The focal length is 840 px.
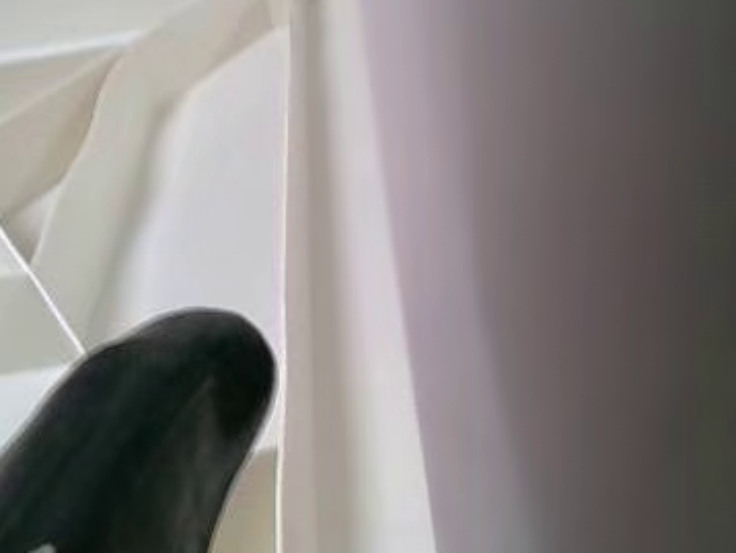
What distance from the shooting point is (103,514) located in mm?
66

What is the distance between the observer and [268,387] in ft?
0.314

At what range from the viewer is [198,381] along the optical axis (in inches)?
3.27

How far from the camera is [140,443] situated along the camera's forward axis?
0.239 ft

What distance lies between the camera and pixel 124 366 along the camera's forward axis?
81mm

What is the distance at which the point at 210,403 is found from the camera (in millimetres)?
83

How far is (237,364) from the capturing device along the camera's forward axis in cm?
9.0
